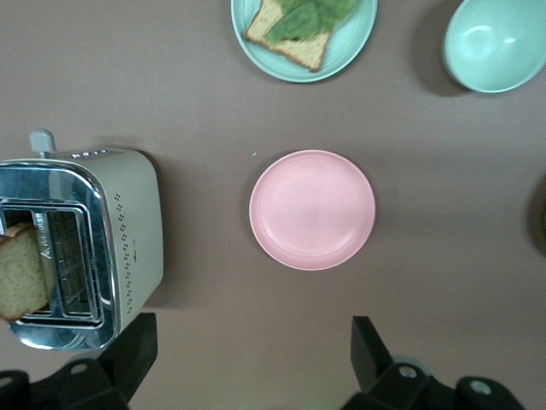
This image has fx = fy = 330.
**Question:** As a diptych made by cutting this image in two, which panel omits the part of the green bowl located at column 496, row 38, right or left?
**Answer:** Left

**Question:** Which direction, right or left, would you tug the green bowl located at column 496, row 38 to get it farther from the middle of the image?
**Answer:** Right

